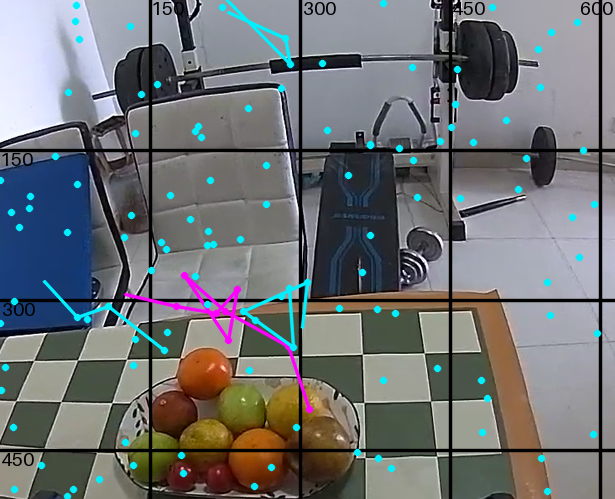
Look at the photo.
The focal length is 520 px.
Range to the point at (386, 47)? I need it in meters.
2.22
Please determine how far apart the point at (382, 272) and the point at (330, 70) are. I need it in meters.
1.03
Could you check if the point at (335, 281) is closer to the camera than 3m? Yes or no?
yes
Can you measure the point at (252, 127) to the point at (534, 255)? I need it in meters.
1.30
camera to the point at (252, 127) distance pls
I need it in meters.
1.23
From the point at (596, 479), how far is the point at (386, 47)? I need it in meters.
1.90
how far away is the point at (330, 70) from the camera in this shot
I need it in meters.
2.24
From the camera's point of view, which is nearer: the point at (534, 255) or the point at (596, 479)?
point at (596, 479)
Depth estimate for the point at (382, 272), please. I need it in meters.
1.72
